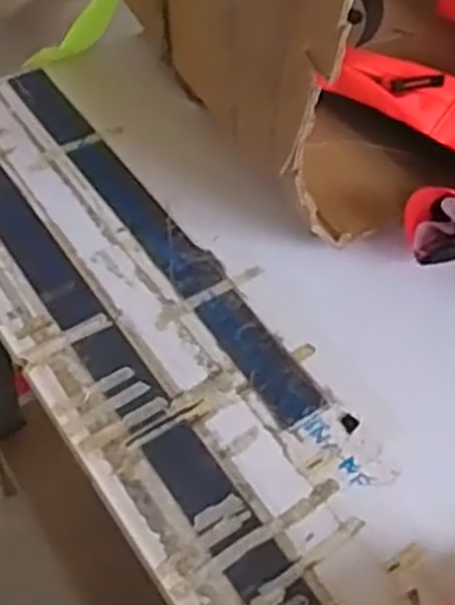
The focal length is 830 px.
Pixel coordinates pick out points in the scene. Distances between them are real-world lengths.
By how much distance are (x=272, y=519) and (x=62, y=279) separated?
0.805 feet

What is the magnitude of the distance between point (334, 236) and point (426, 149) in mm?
127

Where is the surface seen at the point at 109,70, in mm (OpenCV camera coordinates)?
(-118, -232, 803)

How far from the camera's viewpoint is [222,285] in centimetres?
66.4

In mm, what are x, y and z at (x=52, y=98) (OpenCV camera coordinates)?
(-168, -196, 772)

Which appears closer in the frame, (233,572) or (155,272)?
(233,572)

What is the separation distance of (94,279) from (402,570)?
1.007ft

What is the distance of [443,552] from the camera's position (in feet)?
1.791

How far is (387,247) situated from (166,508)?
0.917ft

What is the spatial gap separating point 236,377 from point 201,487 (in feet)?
0.288

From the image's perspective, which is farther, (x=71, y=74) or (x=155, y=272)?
(x=71, y=74)

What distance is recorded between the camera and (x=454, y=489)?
57.5 centimetres

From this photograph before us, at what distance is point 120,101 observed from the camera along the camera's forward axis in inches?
30.71

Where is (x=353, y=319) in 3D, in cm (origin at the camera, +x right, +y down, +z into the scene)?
(9.9, 1.2, 65.4)

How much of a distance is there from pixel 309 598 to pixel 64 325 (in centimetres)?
25.9

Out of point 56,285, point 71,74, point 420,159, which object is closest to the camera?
point 56,285

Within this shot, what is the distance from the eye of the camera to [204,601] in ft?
1.712

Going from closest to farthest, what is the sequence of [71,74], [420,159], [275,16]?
[275,16] → [420,159] → [71,74]

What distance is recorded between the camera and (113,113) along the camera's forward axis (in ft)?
2.517

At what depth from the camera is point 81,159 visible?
28.83 inches

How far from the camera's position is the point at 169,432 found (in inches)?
23.05

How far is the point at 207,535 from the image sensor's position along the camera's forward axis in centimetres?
54.6

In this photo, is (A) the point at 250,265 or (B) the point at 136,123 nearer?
(A) the point at 250,265
